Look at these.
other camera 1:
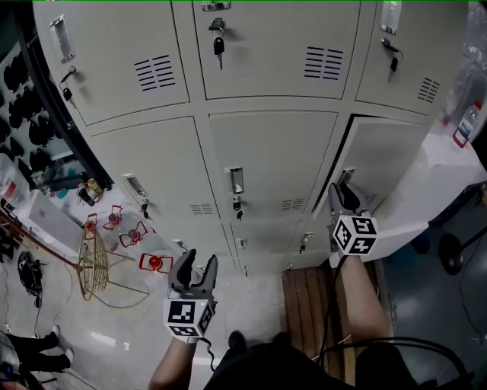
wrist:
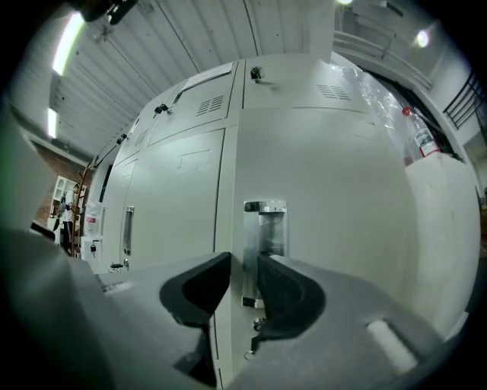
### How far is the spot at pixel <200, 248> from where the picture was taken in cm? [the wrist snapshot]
Approx. 14.5 cm.

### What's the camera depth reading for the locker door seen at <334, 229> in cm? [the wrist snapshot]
Approx. 11.7 cm.

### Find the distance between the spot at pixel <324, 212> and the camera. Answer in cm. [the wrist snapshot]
Approx. 12.4 cm.

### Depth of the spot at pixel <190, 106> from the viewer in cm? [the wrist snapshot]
Approx. 26.0 cm.

